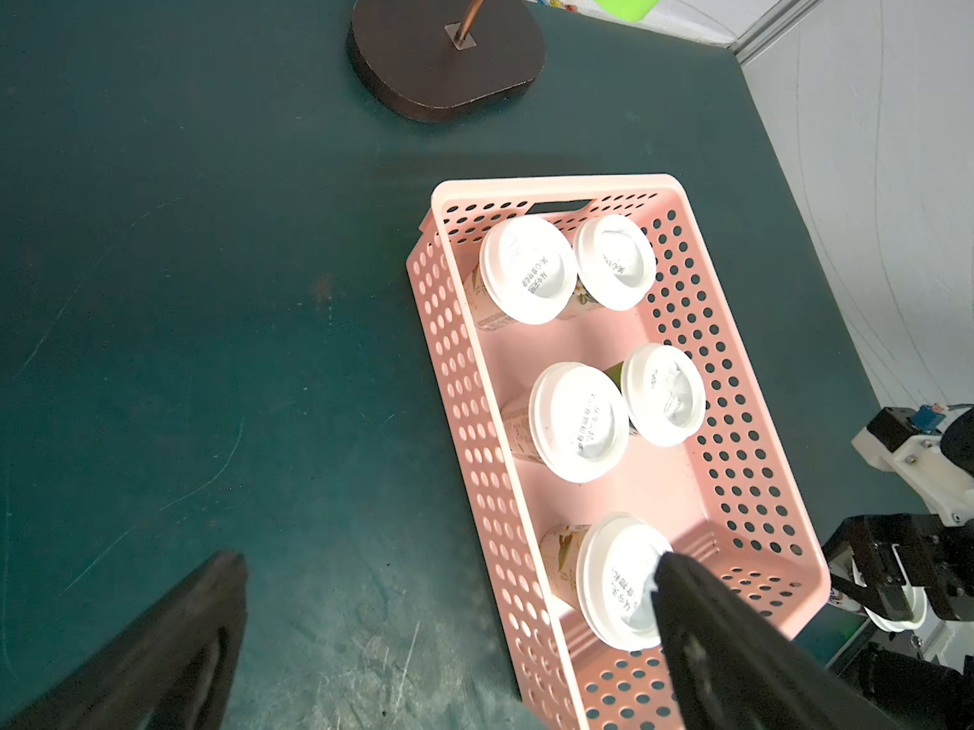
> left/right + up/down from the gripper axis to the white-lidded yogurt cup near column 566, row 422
74 millimeters to the right; 81 millimeters down
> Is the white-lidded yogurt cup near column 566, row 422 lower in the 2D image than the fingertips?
no
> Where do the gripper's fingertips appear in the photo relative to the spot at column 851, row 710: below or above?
above
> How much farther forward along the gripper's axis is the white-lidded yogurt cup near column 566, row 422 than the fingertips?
about 160 millimeters
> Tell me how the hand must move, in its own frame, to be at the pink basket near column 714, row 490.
240 millimeters to the right; 205 millimeters down; 226 millimeters forward
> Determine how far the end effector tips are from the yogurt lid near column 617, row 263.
about 285 millimeters
